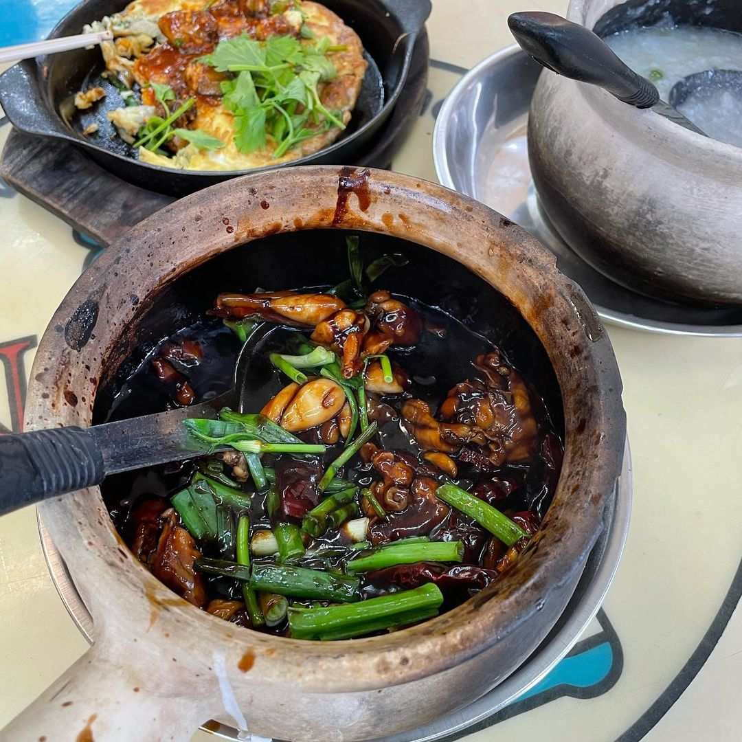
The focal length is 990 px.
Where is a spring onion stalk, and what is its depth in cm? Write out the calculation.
Location: (361, 612)
Endpoints: (290, 627), (442, 594)
Size in pixels = sqrt((442 - 290)^2 + (627 - 594)^2) = 156 px
True size: about 5.3 cm
Distance from the camera = focal length * true size / size in pixels = 990 * 5.3 / 156 = 33.6 cm
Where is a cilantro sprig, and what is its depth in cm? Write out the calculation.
Location: (275, 89)
Endpoints: (220, 42), (325, 130)
Size in pixels = sqrt((325 - 220)^2 + (130 - 42)^2) = 137 px
True size: about 7.8 cm
Distance from the camera = focal length * true size / size in pixels = 990 * 7.8 / 137 = 56.4 cm
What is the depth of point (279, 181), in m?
0.374
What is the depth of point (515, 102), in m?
0.572
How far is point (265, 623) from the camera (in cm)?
34.8
